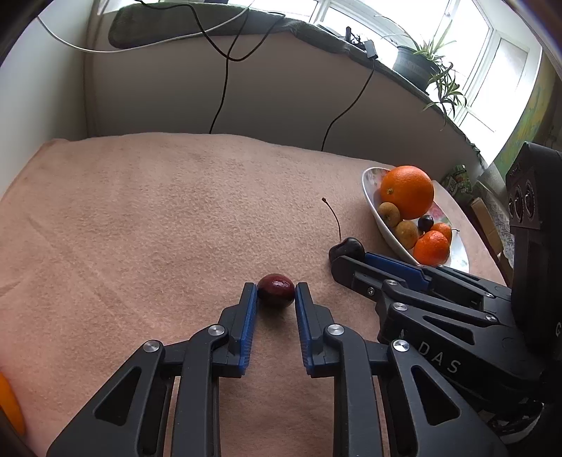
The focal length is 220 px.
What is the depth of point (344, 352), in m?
0.065
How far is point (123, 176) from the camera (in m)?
0.156
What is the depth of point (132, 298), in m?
0.102
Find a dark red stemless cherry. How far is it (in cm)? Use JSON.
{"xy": [276, 290], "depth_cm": 11.9}
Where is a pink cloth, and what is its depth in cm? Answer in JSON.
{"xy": [158, 211], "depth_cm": 14.6}
